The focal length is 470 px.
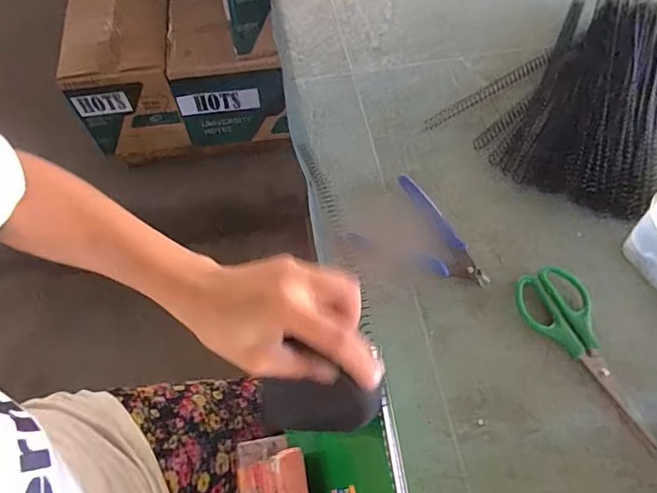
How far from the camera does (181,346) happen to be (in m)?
0.582

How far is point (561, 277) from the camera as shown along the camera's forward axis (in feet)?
1.335

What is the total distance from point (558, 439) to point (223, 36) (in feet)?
3.671

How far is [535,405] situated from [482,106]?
298mm

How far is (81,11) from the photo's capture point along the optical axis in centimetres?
119.8

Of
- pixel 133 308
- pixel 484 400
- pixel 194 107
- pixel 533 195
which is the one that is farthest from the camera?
pixel 194 107

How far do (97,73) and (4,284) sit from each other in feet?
2.853

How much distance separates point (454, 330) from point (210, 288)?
0.690ft

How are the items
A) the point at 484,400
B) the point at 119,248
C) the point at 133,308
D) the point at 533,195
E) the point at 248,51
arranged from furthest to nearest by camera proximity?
1. the point at 248,51
2. the point at 133,308
3. the point at 533,195
4. the point at 484,400
5. the point at 119,248

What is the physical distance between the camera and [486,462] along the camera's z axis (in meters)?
0.351

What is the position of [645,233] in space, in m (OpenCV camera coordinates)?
(0.260, -0.011, 0.399)

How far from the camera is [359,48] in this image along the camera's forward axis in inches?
21.83

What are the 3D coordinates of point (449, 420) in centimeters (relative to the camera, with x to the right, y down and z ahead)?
(9.3, 13.4, 36.3)

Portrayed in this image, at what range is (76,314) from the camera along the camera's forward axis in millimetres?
529

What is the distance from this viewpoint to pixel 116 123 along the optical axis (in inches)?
51.43

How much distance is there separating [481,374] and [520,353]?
0.122 ft

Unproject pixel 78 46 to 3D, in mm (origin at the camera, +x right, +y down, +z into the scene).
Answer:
(-653, -522, 1187)

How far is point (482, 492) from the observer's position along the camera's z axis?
342mm

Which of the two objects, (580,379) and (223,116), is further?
(223,116)

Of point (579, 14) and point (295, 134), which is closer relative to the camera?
point (295, 134)

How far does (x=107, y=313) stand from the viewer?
0.546m

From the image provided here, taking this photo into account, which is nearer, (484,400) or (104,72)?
(484,400)

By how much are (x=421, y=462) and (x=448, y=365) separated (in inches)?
3.03
